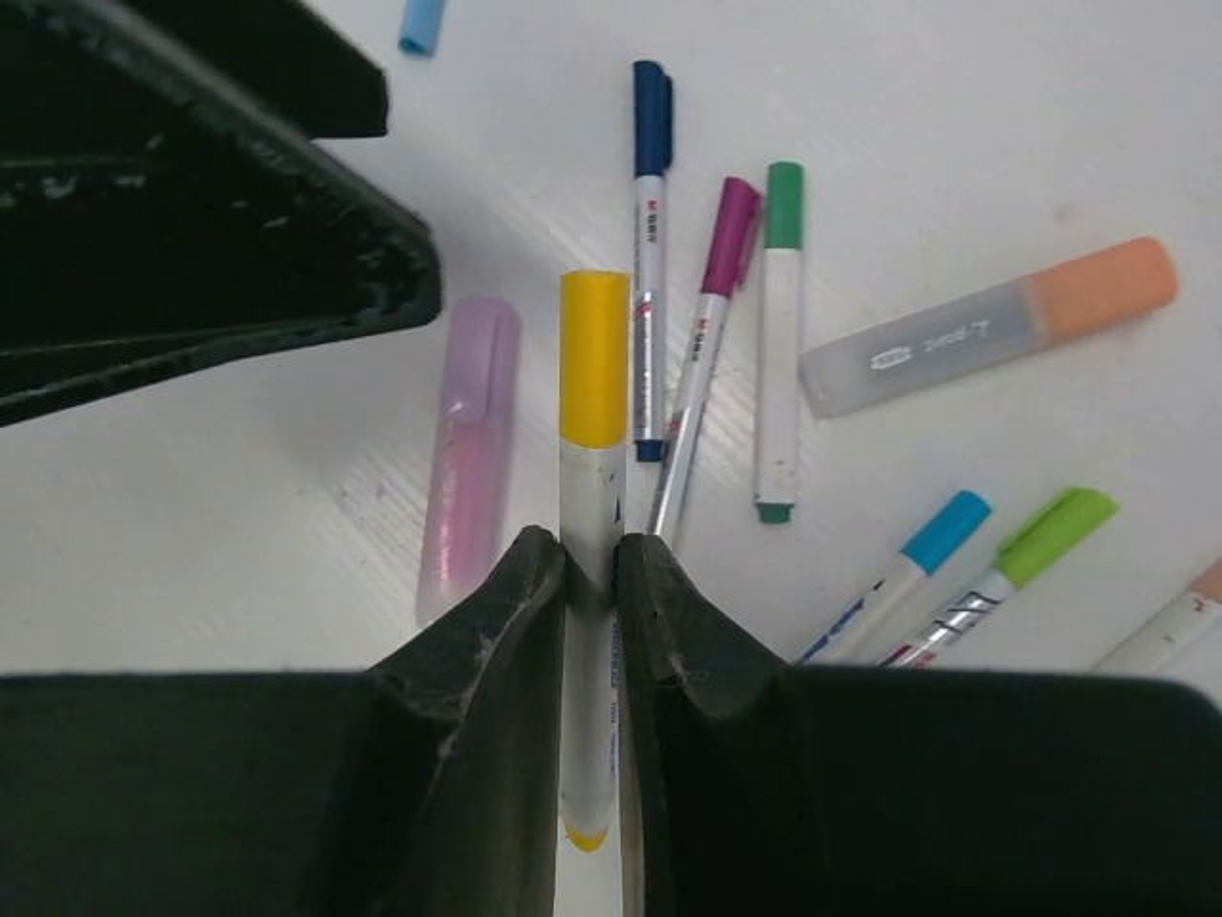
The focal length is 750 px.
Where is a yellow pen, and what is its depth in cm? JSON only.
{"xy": [592, 295], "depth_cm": 12.6}
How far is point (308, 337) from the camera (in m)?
0.099
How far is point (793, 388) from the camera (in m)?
0.250
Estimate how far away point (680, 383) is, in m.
0.257
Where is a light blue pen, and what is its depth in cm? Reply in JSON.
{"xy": [961, 516], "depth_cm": 24.4}
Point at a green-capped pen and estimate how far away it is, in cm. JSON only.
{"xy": [1079, 511], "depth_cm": 23.9}
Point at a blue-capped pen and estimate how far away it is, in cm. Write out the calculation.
Position in the image: (652, 85)
Edges: (650, 461), (653, 62)
Apparent span = √((653 − 650)² + (461 − 62)²) = 399 px
Real span ≈ 13.9 cm
Distance from the camera = focal length × real span / apparent span = 750 × 13.9 / 399 = 26.1 cm
